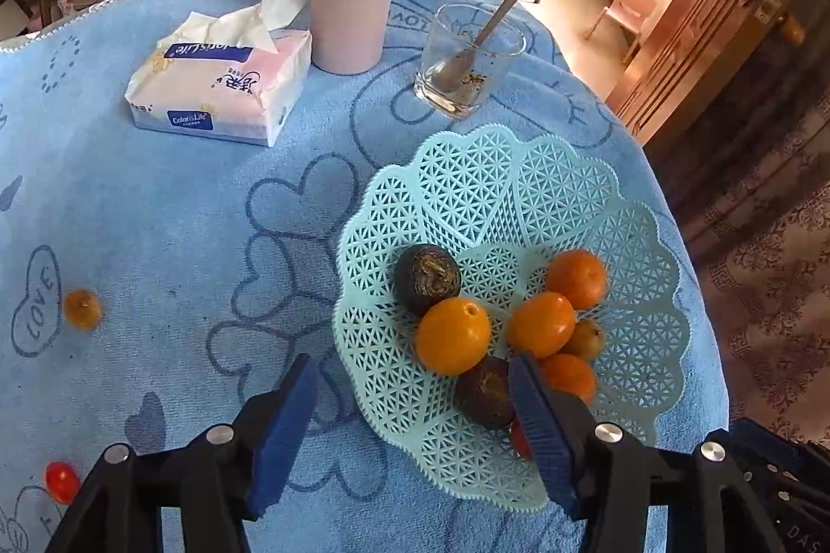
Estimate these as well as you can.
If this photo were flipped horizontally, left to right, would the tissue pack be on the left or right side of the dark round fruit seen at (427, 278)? right
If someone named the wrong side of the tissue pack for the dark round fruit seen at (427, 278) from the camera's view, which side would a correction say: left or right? right
